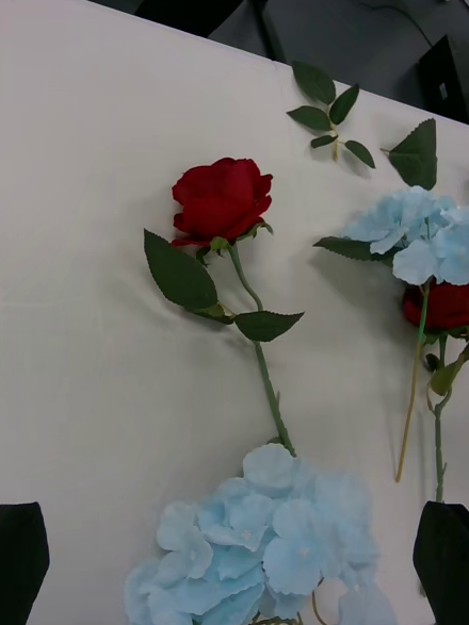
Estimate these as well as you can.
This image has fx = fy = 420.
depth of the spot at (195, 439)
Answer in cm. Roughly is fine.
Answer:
Roughly 31 cm.
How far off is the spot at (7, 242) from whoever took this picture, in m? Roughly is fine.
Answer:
Roughly 0.29 m.
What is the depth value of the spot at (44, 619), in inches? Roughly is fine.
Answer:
Roughly 10 in.
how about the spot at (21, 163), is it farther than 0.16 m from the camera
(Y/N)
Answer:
Y.
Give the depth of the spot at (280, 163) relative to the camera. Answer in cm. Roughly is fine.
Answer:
Roughly 44 cm.
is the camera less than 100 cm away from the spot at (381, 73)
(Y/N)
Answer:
N.
